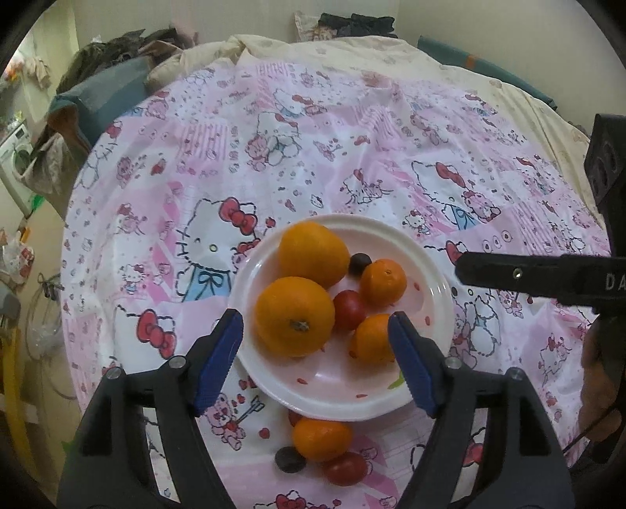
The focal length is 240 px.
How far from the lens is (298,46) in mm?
846

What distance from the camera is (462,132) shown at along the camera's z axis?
1.301ft

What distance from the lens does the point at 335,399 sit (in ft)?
0.515

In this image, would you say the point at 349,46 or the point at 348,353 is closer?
the point at 348,353

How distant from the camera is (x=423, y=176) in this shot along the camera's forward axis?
0.320 m

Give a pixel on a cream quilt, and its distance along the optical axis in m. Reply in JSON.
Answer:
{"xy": [352, 51], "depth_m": 0.829}

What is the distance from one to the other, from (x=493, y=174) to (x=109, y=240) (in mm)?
557

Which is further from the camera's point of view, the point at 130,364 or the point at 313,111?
the point at 313,111

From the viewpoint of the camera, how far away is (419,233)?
0.255 m

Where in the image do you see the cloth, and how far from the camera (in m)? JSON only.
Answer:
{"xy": [352, 137], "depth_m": 0.371}

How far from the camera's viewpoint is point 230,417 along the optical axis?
148 mm

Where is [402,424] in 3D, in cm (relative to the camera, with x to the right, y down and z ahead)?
(7.2, 14.2, 15.1)

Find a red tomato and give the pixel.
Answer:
(346, 469)

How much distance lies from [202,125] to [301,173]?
22.8 centimetres

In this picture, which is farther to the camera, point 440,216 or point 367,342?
point 440,216

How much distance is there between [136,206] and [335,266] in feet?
0.842

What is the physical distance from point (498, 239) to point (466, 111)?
0.496m

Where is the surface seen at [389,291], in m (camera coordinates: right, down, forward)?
(0.065, 0.035, 0.201)

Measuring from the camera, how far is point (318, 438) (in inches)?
4.99

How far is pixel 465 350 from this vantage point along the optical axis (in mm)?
183

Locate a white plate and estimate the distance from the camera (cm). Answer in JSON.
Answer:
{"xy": [430, 282], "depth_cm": 21.4}

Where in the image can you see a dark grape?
[290, 459]
